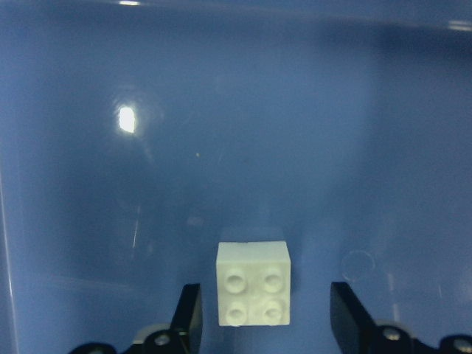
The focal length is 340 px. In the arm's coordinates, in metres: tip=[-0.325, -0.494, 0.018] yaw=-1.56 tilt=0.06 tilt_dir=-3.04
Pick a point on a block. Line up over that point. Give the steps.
Block: pixel (252, 284)
Going straight down, the gripper lands at: (263, 293)
Gap right in the image ≈ -0.005 m
Gap up in the image ≈ 0.005 m
Image right, in the arm's axes = (cos(yaw), sin(yaw)) = (cos(-1.56), sin(-1.56)) = (0.011, -1.000)
Image up, in the arm's axes = (-sin(yaw), cos(yaw)) = (1.000, 0.011)
Move = gap right × image right + gap up × image up = -0.005 × (0.011, -1.000) + 0.005 × (1.000, 0.011) = (0.005, 0.005) m
Goal = tip + move = (-0.325, -0.494) + (0.005, 0.005) = (-0.320, -0.489) m
Length of the move = √(0.005² + 0.005²) = 0.007 m
Already lined up (within 0.02 m)? 0.007 < 0.02, so yes
